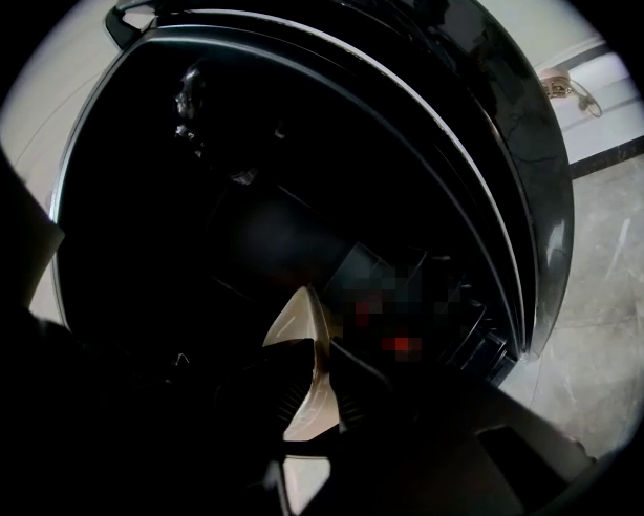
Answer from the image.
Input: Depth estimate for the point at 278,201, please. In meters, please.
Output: I'd say 0.354 m.
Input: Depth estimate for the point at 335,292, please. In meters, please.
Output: I'd say 0.396 m.
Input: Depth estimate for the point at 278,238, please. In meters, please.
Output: I'd say 0.372 m.
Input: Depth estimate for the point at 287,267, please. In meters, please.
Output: I'd say 0.389 m.
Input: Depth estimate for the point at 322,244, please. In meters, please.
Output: I'd say 0.382 m.
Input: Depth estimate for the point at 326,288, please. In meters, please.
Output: I'd say 0.399 m.
